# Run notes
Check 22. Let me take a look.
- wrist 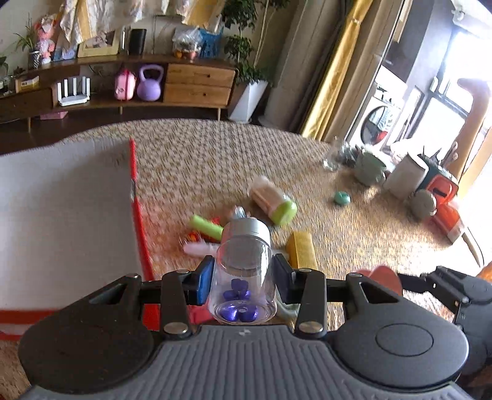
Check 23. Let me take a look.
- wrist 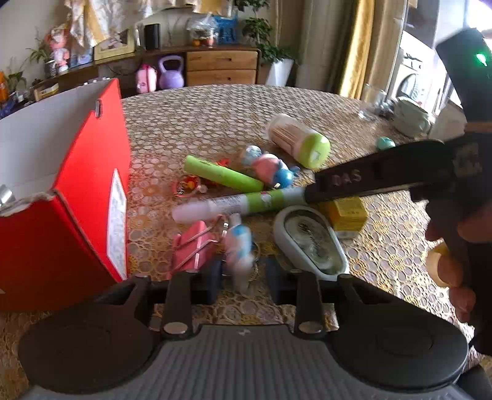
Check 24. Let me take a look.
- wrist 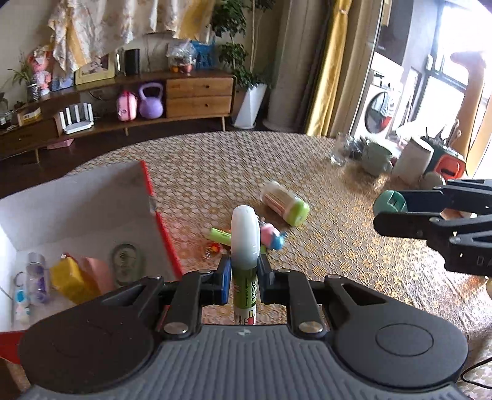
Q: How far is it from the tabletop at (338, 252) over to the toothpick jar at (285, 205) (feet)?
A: Roughly 0.4 feet in a straight line.
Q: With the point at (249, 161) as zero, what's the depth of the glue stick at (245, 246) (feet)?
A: Looks like -1.4 feet.
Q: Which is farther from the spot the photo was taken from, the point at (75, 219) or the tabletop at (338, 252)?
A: The tabletop at (338, 252).
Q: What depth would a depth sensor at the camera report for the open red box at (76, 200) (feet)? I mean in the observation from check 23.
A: Looks like 0.3 feet.
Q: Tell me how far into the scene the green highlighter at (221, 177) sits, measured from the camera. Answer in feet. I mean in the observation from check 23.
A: Roughly 0.7 feet from the viewpoint.
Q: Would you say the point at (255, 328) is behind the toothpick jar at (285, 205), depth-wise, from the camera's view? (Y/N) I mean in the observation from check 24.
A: N
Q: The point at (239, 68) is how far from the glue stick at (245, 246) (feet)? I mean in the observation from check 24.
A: roughly 6.1 feet
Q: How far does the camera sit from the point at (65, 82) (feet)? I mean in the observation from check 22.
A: Roughly 3.7 feet.
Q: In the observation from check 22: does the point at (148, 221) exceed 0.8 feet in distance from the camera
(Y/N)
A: Y
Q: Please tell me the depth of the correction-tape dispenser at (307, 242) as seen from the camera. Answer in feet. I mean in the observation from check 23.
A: The camera is 0.6 feet from the correction-tape dispenser at (307, 242).
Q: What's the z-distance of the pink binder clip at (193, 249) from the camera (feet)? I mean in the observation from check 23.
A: The depth is 0.5 feet.
